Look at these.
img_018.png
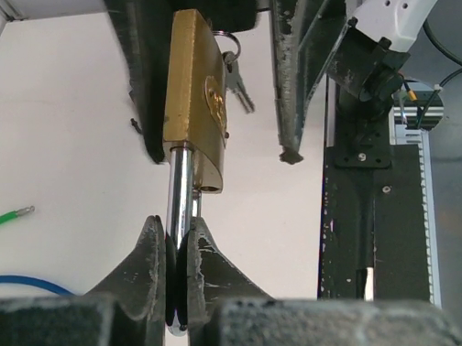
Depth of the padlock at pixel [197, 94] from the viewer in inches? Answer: 5.3
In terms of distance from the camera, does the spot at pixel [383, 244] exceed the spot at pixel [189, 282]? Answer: yep
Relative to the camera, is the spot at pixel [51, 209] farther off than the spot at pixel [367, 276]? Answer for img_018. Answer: yep
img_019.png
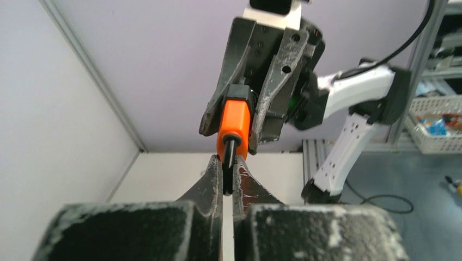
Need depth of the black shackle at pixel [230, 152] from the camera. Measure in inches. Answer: 5.2
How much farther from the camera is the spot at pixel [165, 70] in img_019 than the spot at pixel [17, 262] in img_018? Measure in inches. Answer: 8.1
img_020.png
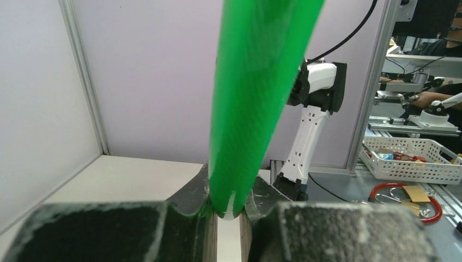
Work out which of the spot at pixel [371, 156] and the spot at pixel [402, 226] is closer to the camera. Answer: spot at pixel [402, 226]
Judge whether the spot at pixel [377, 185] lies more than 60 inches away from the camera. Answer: nope
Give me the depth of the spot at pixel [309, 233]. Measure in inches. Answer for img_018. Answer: 20.9
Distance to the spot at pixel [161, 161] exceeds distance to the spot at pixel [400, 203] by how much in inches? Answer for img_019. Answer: 12.8
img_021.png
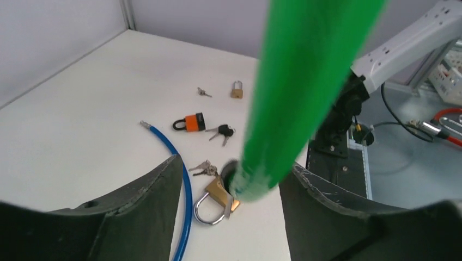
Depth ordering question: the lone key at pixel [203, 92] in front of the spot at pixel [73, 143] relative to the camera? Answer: nope
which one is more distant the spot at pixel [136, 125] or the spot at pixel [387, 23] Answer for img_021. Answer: spot at pixel [387, 23]
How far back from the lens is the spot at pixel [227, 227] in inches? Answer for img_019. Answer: 3.8
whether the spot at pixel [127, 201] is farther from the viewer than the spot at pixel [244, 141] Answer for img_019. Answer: yep
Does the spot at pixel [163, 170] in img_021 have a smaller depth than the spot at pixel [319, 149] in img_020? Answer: yep
